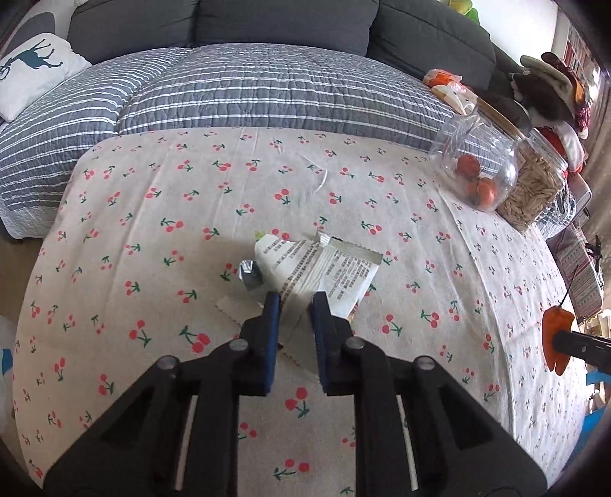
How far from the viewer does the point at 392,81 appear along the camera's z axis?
0.328 metres

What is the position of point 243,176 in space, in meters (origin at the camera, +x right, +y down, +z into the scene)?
(-0.045, -0.056, 0.198)

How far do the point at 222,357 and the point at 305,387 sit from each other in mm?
63

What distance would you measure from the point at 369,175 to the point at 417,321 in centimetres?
15.4

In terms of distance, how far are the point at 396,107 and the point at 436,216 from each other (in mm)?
182

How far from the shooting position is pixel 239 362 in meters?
0.070

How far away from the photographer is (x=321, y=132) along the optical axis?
255 mm

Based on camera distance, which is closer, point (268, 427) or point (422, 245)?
point (268, 427)

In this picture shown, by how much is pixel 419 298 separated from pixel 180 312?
0.162 metres

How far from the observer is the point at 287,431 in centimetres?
9.2

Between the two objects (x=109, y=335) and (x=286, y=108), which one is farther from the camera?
(x=286, y=108)

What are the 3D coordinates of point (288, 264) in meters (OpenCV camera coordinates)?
(-0.004, 0.012, 0.123)

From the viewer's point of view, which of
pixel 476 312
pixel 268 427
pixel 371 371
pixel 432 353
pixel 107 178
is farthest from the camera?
pixel 107 178

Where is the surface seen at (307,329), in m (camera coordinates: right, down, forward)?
(0.006, 0.046, 0.115)

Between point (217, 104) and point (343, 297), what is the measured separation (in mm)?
266

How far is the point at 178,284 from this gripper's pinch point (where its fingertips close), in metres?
0.073

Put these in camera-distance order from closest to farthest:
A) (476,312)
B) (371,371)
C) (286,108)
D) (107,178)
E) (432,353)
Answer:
(371,371), (432,353), (476,312), (107,178), (286,108)

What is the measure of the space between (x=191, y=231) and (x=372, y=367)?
0.467 ft

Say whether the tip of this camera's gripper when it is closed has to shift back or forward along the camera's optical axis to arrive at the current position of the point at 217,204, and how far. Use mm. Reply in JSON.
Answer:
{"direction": "forward", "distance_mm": 44}

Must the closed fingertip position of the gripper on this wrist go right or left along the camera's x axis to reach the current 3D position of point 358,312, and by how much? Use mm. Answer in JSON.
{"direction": "right", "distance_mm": 40}

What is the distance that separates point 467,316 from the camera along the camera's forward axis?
147 millimetres

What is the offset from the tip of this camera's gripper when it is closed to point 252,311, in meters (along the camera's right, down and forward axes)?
(-0.025, 0.006, 0.000)

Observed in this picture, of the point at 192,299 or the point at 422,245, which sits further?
the point at 422,245

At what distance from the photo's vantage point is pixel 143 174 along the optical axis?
182 mm

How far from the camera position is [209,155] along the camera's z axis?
206mm

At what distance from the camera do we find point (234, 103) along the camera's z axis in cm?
24.9

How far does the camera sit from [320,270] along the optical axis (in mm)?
126
